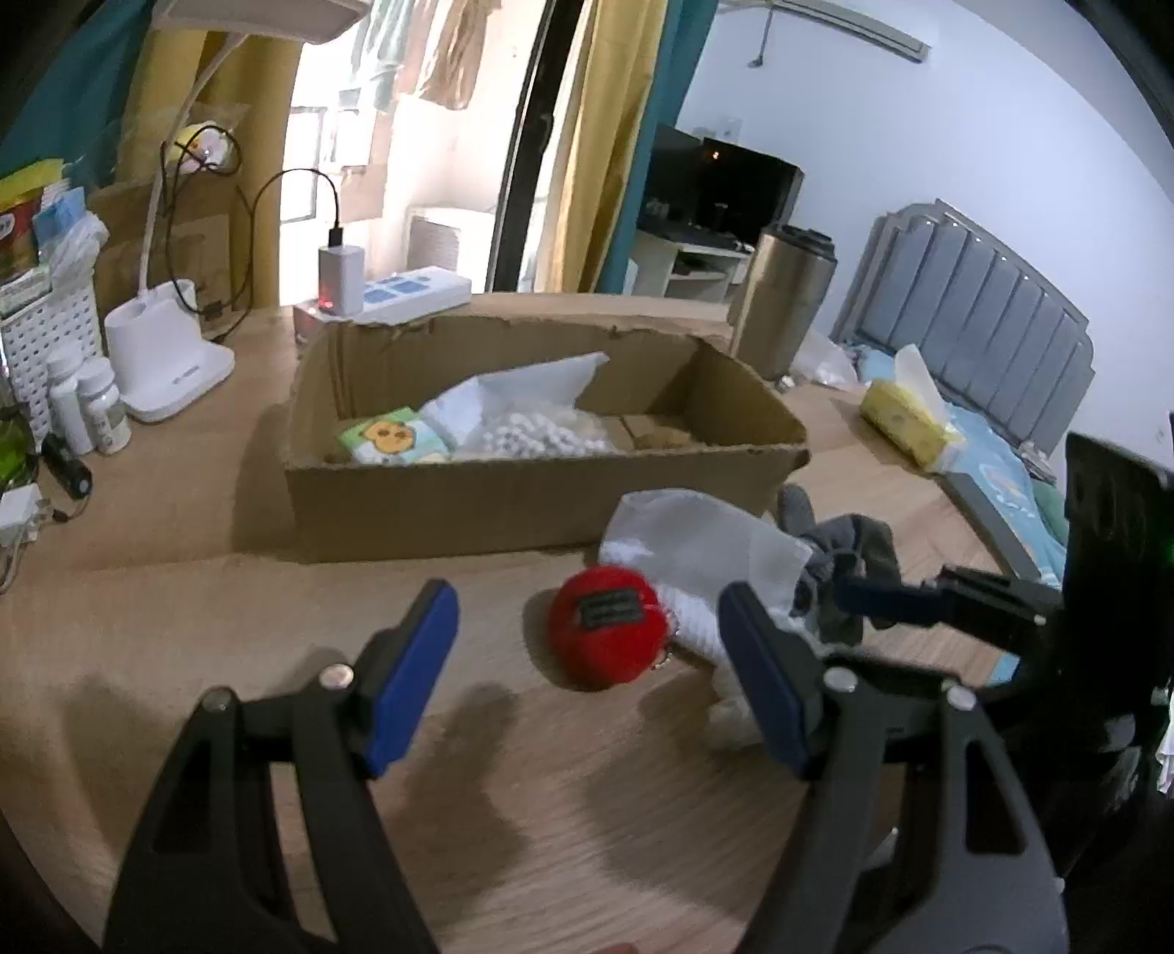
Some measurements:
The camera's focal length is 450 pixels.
Question: Need depth of the red plush ball from the camera.
(1) 6.5 in
(2) 10.8 in
(3) 17.8 in
(4) 29.3 in
Answer: (1)

Question: Please work out how wide the red plush ball is.
(1) 0.6 in
(2) 0.8 in
(3) 1.8 in
(4) 1.2 in
Answer: (3)

Question: Check which of the yellow tissue pack at <890, 409> and the cardboard box at <666, 379> is farther from the camera.
(1) the yellow tissue pack
(2) the cardboard box
Answer: (1)

